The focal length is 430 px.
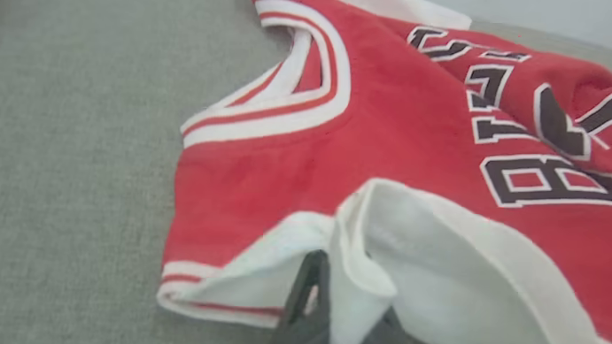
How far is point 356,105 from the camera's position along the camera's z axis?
22.4 centimetres

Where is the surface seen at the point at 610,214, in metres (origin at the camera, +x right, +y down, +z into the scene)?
(0.140, 0.019, 0.190)

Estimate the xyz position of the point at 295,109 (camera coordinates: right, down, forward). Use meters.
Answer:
(-0.005, -0.029, 0.211)

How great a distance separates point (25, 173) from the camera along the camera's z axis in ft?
0.542

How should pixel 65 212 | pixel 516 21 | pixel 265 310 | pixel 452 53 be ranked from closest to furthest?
1. pixel 265 310
2. pixel 65 212
3. pixel 452 53
4. pixel 516 21

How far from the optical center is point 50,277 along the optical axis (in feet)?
0.451

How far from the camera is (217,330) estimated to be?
0.135 metres

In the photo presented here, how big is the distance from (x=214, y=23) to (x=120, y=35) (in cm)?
6.0

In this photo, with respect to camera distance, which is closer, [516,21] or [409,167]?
[409,167]

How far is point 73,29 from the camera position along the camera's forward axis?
0.248m

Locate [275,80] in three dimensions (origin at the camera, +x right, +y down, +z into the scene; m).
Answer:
(-0.015, -0.046, 0.232)

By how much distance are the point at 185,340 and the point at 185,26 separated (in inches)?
7.91

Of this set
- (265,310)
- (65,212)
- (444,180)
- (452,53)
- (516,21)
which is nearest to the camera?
(265,310)

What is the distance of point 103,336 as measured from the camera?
0.127m

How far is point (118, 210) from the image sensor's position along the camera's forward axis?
0.160 metres

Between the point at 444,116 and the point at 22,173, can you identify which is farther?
the point at 444,116

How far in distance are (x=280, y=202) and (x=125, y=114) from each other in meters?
0.083

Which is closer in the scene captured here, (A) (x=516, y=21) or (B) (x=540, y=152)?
(B) (x=540, y=152)

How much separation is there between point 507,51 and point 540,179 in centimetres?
7.9

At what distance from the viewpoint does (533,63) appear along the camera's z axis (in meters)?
0.226

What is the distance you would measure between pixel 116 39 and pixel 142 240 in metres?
0.139

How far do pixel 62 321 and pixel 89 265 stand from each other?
2.1cm

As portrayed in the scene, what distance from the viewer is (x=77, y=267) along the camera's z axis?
0.464 feet
